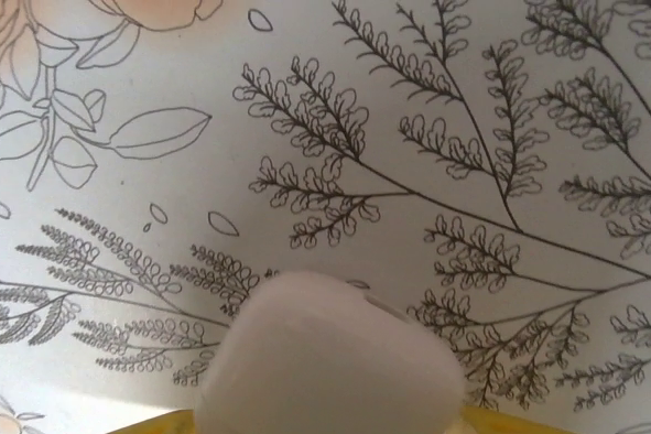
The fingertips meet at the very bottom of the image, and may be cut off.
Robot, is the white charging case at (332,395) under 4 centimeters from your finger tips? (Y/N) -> Y
